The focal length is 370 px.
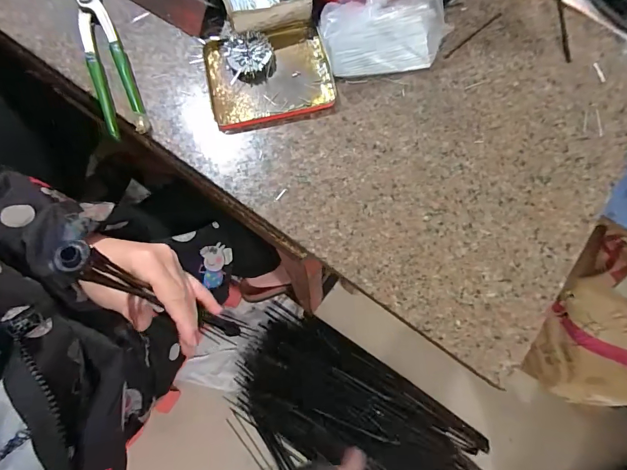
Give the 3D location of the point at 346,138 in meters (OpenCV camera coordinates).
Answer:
(0.031, -0.091, 0.348)

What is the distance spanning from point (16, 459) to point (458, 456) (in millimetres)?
960

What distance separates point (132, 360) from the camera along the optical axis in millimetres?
421

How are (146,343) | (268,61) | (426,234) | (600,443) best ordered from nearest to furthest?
(426,234) < (268,61) < (146,343) < (600,443)

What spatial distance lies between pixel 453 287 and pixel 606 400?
0.795m

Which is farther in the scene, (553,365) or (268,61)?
(553,365)

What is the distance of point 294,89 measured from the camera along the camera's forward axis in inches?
14.33

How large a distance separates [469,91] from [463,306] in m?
0.207

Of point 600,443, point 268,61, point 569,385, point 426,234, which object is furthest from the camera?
point 600,443

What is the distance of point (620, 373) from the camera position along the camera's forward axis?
78.5 centimetres

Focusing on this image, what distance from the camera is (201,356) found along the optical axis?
1.041 m

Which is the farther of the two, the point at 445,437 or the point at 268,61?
the point at 445,437

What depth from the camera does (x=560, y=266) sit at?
312 mm

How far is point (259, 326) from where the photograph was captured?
1037mm

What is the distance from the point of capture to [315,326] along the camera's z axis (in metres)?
1.031

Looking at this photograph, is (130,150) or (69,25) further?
(130,150)

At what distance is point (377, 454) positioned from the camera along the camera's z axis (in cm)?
92.9

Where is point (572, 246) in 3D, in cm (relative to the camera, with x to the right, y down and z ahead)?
(21.5, 1.0, 31.6)

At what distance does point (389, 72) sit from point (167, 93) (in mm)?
223

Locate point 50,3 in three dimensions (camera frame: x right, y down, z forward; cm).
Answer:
(-29.4, -25.8, 40.4)

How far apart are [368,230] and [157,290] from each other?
0.177 m

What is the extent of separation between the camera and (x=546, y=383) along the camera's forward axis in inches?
35.12

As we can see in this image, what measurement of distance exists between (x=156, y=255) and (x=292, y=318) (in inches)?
30.65
